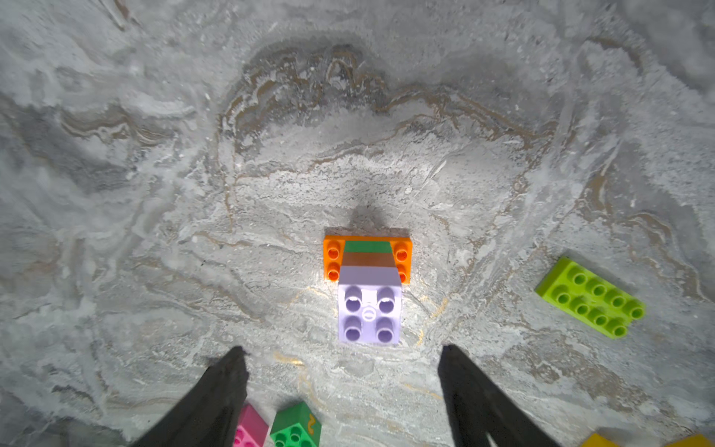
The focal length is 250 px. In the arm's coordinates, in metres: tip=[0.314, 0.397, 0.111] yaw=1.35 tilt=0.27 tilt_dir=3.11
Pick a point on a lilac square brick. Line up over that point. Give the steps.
Lilac square brick: pixel (369, 310)
Where the gripper would land: (351, 317)
Error right in the picture ≈ 0.009 m
Error up in the picture ≈ 0.003 m
Picture right, in the arm's axes = (cos(yaw), sin(yaw)) = (cos(1.35), sin(1.35)) = (0.219, 0.976)
Picture up, in the arm's axes = (-sin(yaw), cos(yaw)) = (-0.976, 0.219)
Move = error right × picture right + error up × picture up = 0.009 × (0.219, 0.976) + 0.003 × (-0.976, 0.219) = (-0.001, 0.009) m
Goal = tip + move = (0.314, 0.397) + (-0.001, 0.009) = (0.313, 0.406) m
Length of the move = √((-0.001)² + 0.009²) = 0.009 m
Lined up before the move (within 0.02 m)? 0.009 < 0.02, so yes
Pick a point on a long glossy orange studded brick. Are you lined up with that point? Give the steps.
Long glossy orange studded brick: pixel (332, 255)
Where the gripper would land: (351, 317)
Error right in the picture ≈ -0.016 m
Error up in the picture ≈ 0.010 m
Picture right, in the arm's axes = (cos(yaw), sin(yaw)) = (cos(1.35), sin(1.35)) = (0.219, 0.976)
Picture up, in the arm's axes = (-sin(yaw), cos(yaw)) = (-0.976, 0.219)
Move = error right × picture right + error up × picture up = -0.016 × (0.219, 0.976) + 0.010 × (-0.976, 0.219) = (-0.013, -0.013) m
Goal = tip + move = (0.314, 0.397) + (-0.013, -0.013) = (0.301, 0.384) m
Length of the move = √((-0.013)² + (-0.013)²) = 0.018 m
Lined up (within 0.02 m)? 0.018 < 0.02, so yes
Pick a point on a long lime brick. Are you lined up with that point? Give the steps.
Long lime brick: pixel (590, 298)
Where the gripper would land: (351, 317)
Error right in the picture ≈ 0.169 m
Error up in the picture ≈ -0.017 m (measured parallel to the ground, though from here the point appears above the landing spot)
Picture right, in the arm's axes = (cos(yaw), sin(yaw)) = (cos(1.35), sin(1.35)) = (0.219, 0.976)
Picture up, in the arm's axes = (-sin(yaw), cos(yaw)) = (-0.976, 0.219)
Move = error right × picture right + error up × picture up = 0.169 × (0.219, 0.976) + (-0.017) × (-0.976, 0.219) = (0.054, 0.161) m
Goal = tip + move = (0.314, 0.397) + (0.054, 0.161) = (0.368, 0.558) m
Length of the move = √(0.054² + 0.161²) = 0.170 m
Lined up (within 0.02 m)? 0.170 ≥ 0.02, so no
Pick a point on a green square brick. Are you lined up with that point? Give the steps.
Green square brick: pixel (367, 246)
Where the gripper would land: (351, 317)
Error right in the picture ≈ 0.008 m
Error up in the picture ≈ 0.018 m
Picture right, in the arm's axes = (cos(yaw), sin(yaw)) = (cos(1.35), sin(1.35)) = (0.219, 0.976)
Picture up, in the arm's axes = (-sin(yaw), cos(yaw)) = (-0.976, 0.219)
Move = error right × picture right + error up × picture up = 0.008 × (0.219, 0.976) + 0.018 × (-0.976, 0.219) = (-0.016, 0.012) m
Goal = tip + move = (0.314, 0.397) + (-0.016, 0.012) = (0.298, 0.409) m
Length of the move = √((-0.016)² + 0.012²) = 0.02000 m
Lined up (within 0.02 m)? 0.02000 ≥ 0.02, so no
